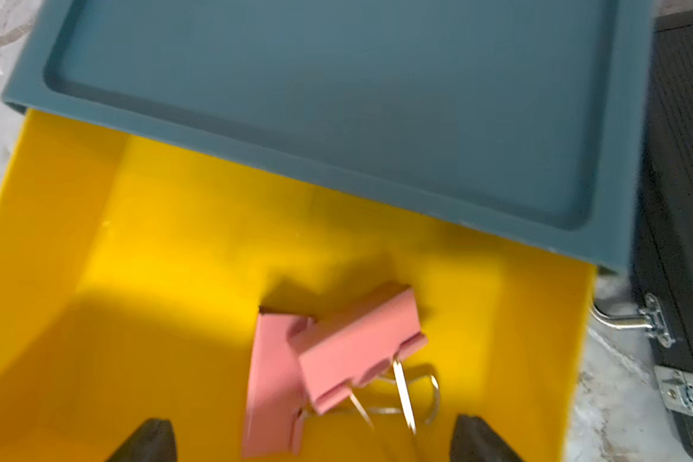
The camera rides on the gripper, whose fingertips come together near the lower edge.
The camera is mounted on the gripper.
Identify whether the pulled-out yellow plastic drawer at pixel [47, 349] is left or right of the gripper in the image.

left

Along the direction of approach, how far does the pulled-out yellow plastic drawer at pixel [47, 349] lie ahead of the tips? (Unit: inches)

2.5 inches

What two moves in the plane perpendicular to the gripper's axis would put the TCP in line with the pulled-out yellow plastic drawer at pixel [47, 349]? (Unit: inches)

4.5 inches left, 1.4 inches down

